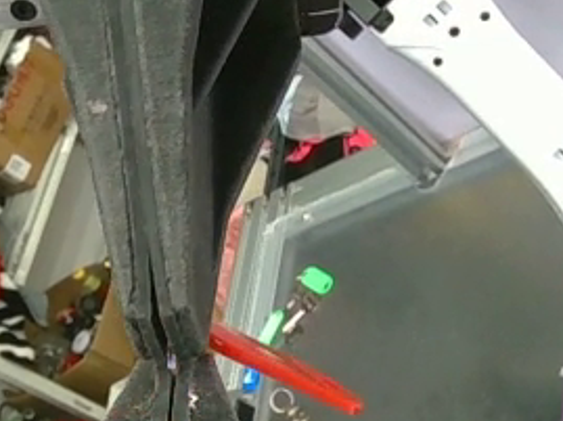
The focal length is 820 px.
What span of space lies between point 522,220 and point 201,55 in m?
0.655

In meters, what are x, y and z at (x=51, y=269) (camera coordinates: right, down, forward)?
(-0.695, 0.177, 2.428)

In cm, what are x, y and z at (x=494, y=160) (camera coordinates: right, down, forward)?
(20.4, -4.7, 81.6)

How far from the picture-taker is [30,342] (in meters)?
1.984

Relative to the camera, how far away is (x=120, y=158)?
0.395 feet

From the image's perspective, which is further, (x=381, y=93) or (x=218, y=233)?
(x=381, y=93)

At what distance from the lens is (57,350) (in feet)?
6.762

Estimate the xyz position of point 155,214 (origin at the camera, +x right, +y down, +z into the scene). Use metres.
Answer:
(-0.019, 0.001, 0.121)

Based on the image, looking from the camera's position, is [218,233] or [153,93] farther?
[218,233]

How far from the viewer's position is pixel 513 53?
49.2 centimetres

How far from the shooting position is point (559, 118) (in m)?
0.488

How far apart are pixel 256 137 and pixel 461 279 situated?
0.631 m

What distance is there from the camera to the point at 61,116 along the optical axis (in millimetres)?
2352

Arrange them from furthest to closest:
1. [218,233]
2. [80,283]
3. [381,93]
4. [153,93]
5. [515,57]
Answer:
[80,283]
[381,93]
[515,57]
[218,233]
[153,93]

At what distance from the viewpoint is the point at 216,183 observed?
5.64 inches

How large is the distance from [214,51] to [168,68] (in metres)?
0.020

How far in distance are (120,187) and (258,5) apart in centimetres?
6.4

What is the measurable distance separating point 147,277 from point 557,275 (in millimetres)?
620

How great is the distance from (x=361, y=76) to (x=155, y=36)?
0.688m

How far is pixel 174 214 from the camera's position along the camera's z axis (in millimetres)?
120

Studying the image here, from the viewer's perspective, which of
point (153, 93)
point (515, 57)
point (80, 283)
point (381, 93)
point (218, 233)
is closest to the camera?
point (153, 93)

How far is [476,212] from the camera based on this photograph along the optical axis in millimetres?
792
